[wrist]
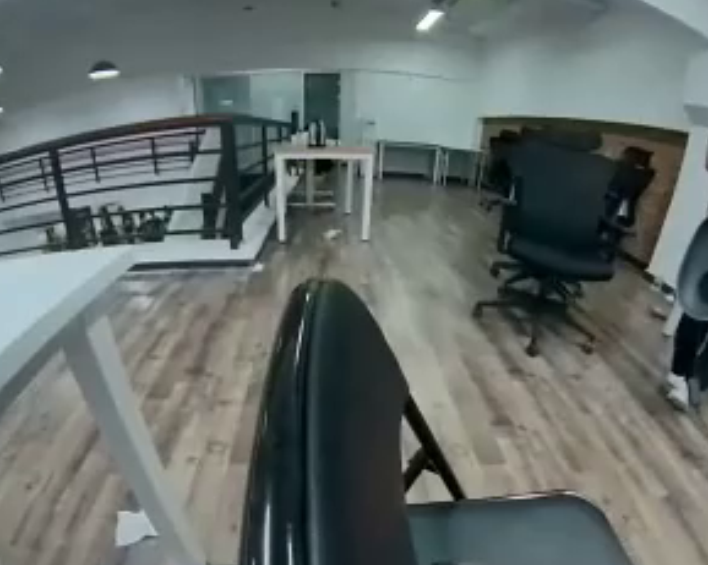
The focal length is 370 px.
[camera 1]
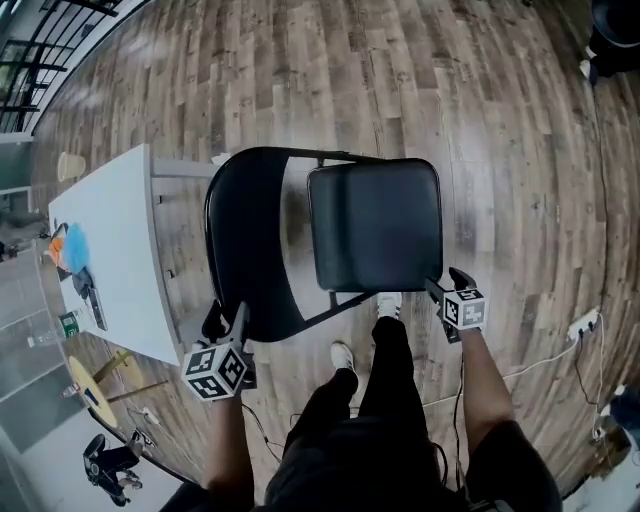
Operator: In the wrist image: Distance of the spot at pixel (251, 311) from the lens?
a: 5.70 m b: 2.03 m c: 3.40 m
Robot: b
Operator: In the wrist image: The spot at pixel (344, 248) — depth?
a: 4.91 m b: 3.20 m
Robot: b
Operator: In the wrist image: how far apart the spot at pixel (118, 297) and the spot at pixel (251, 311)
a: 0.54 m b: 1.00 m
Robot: b
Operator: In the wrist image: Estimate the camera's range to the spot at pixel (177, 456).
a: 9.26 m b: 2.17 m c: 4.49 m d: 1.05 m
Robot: d
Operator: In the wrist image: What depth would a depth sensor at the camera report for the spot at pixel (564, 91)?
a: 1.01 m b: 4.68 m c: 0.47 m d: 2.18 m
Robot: b
